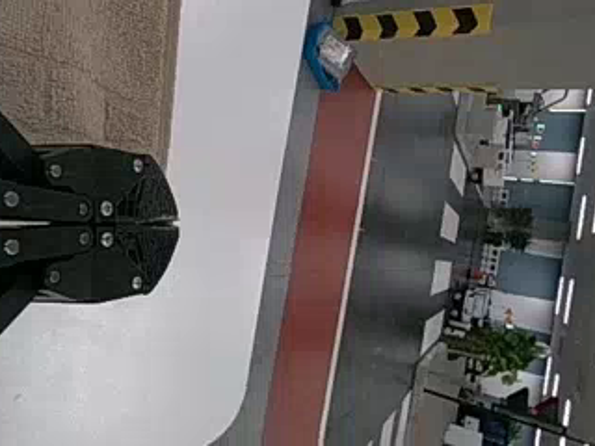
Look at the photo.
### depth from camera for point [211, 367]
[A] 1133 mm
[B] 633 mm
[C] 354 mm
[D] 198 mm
[C] 354 mm

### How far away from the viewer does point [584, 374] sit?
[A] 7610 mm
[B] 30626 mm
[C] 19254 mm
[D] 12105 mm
[A] 7610 mm

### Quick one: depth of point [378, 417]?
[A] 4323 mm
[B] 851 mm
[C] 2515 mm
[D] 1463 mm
[A] 4323 mm

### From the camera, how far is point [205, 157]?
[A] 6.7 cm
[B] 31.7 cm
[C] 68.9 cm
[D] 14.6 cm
[B] 31.7 cm

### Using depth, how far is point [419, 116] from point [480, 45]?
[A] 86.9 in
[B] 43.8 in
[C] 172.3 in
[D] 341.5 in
[A] 86.9 in

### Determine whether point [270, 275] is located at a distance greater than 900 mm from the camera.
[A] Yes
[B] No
[A] Yes

